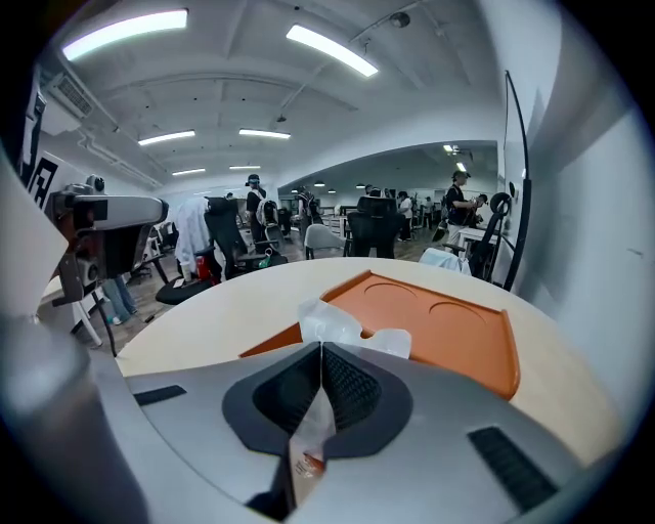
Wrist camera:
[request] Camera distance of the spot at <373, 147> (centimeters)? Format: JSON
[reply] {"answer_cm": 271.9}
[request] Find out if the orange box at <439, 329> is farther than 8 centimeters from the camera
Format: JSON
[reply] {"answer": true}
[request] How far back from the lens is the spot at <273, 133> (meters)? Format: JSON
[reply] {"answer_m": 2.757}
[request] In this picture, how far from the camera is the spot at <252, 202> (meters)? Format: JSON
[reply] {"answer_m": 2.105}
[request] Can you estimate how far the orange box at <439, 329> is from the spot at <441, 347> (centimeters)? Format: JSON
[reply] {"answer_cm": 3.0}
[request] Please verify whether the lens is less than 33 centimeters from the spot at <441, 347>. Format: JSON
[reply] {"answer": true}
